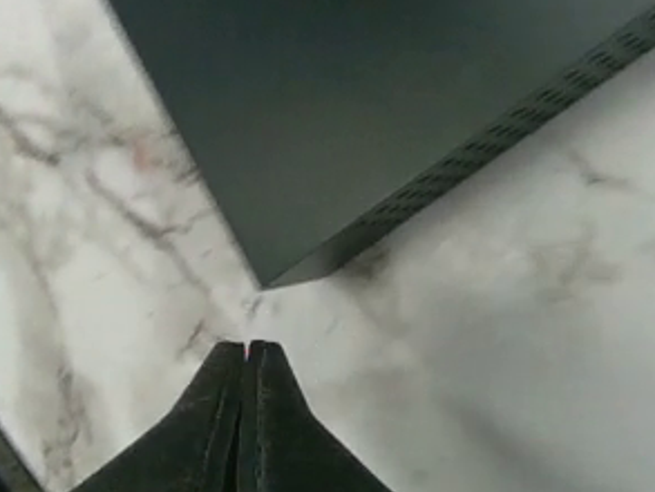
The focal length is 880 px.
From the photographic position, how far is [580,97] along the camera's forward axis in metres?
0.16

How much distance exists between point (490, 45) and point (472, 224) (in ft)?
0.14

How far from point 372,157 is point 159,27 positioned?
5.5 cm

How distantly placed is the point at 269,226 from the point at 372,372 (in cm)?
4.2

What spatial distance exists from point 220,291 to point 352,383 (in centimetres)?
3.9

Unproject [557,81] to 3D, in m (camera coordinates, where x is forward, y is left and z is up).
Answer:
(0.142, -0.037, 0.026)

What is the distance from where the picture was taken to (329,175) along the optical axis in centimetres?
15.9

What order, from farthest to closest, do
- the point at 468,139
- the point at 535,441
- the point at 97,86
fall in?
the point at 97,86
the point at 535,441
the point at 468,139

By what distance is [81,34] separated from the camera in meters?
0.22

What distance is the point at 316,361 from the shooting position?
192 millimetres

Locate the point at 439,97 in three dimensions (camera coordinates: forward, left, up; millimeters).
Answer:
(148, -19, 25)

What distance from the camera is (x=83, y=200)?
0.22 metres

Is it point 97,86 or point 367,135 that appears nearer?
point 367,135

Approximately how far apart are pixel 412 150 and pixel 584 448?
0.214ft

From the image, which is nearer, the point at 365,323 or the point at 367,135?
the point at 367,135

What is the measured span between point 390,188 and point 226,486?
0.257 ft

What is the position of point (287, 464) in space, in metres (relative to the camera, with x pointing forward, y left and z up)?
(0.091, 0.004, -0.023)

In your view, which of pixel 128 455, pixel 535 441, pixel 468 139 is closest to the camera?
pixel 128 455

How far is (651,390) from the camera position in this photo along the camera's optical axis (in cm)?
16.0

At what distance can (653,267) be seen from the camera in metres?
0.16

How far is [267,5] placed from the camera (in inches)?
6.41

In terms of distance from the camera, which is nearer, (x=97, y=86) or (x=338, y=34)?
(x=338, y=34)

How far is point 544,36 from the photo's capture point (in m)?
0.14
